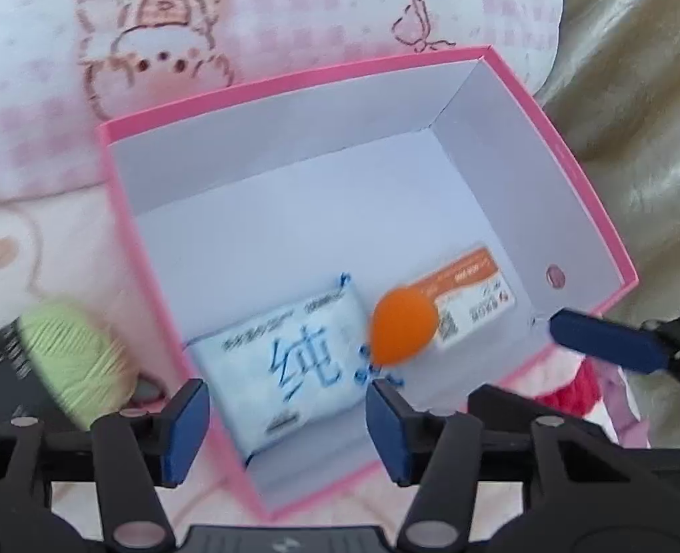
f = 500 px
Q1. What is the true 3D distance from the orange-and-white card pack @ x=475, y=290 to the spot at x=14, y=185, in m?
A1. approx 0.323 m

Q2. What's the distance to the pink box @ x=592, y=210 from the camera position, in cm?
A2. About 31.7 cm.

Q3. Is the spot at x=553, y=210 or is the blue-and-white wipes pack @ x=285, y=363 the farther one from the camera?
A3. I think the spot at x=553, y=210.

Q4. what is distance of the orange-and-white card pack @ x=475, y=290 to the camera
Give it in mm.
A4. I'd say 343 mm.

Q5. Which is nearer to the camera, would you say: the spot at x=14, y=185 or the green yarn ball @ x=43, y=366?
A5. The green yarn ball @ x=43, y=366, I think.

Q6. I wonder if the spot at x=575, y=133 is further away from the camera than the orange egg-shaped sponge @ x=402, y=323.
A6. Yes.

